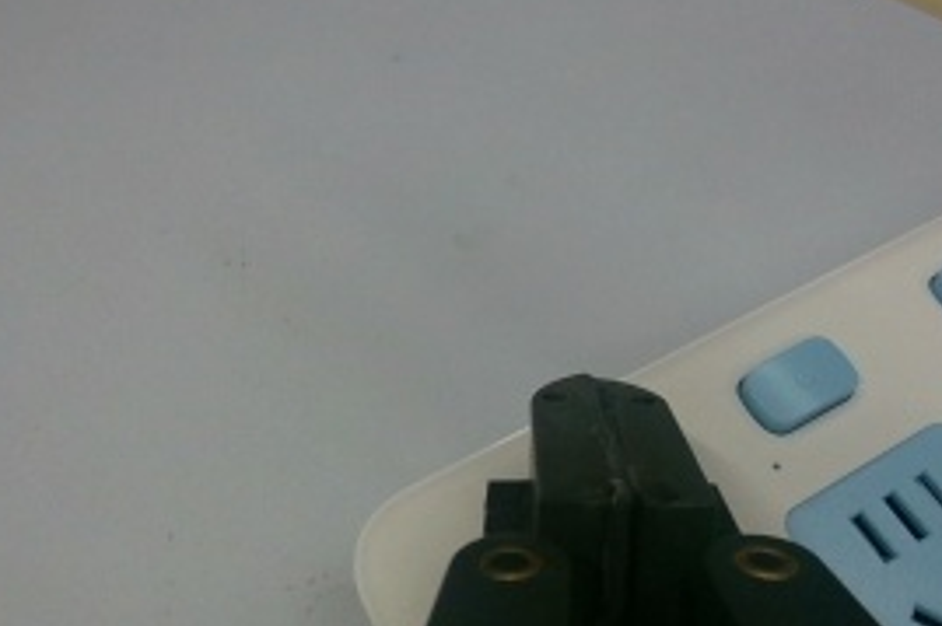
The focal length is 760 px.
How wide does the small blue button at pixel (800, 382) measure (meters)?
0.011 m

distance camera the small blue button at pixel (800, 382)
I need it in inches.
4.6 in

